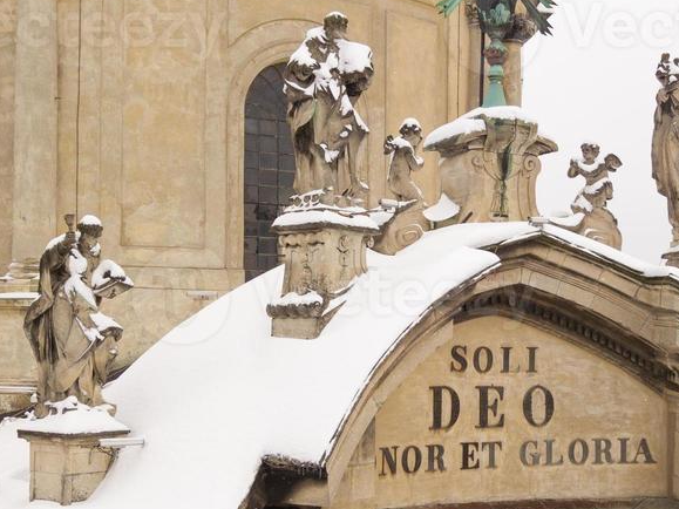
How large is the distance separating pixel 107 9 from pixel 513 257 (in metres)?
8.52

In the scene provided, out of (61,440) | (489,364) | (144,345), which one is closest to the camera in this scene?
(61,440)

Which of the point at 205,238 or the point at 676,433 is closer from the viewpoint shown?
the point at 676,433

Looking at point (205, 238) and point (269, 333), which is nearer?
point (269, 333)

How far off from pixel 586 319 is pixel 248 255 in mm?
7028

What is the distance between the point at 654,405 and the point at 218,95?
8.24m

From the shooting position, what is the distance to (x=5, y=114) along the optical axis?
1695 centimetres

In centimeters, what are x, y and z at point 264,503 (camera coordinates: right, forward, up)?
(-66, 998, -221)

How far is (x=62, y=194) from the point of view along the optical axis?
55.5 feet

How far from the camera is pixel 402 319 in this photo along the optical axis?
33.5 feet

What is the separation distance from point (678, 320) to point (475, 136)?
3005 mm

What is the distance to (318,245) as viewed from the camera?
35.7 ft

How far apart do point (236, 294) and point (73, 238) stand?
256 cm

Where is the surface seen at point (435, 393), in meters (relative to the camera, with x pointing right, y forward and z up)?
(0.99, 11.52, -1.44)

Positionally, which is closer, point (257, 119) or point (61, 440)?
point (61, 440)

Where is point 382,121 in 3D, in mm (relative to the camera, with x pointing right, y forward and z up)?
(739, 18843, 2198)

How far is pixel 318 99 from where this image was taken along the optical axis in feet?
36.1

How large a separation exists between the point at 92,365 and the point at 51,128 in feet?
23.2

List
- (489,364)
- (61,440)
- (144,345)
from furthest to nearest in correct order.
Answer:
(144,345), (489,364), (61,440)

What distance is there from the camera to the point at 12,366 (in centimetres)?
1595

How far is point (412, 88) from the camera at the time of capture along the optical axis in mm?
19294

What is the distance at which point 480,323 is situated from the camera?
11683 mm

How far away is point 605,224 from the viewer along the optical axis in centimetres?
1362
